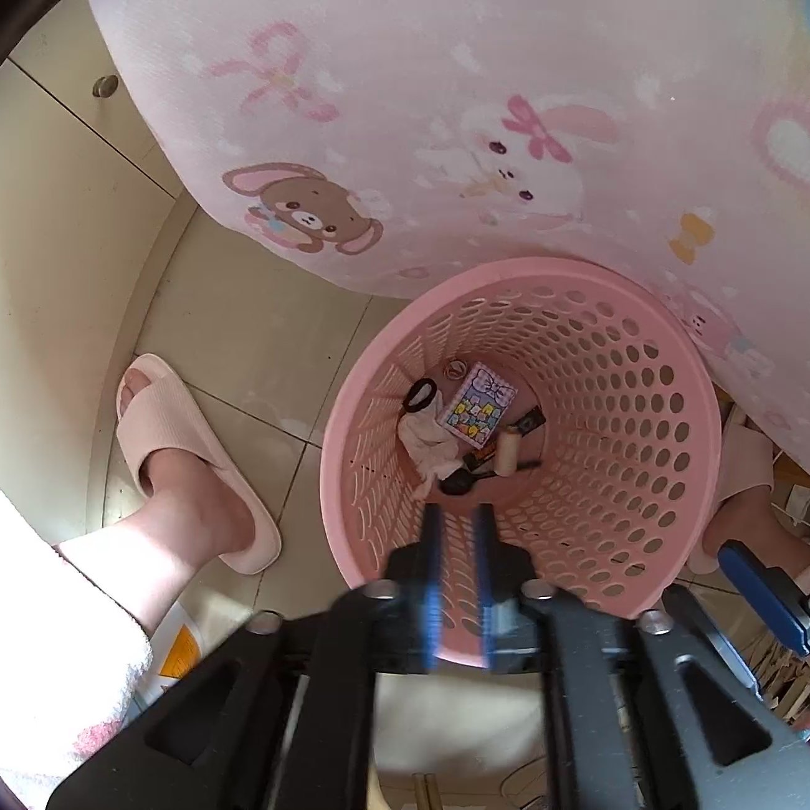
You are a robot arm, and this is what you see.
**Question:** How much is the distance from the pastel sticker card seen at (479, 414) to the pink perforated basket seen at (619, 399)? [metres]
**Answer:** approx. 0.143 m

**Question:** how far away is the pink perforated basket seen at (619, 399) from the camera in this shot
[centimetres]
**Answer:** approx. 29.2 cm

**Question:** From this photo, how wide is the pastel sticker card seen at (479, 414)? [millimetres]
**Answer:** approx. 54 mm

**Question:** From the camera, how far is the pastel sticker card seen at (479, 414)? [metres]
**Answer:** approx. 0.383 m

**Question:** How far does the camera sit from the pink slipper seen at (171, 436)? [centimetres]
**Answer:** approx. 29.4 cm

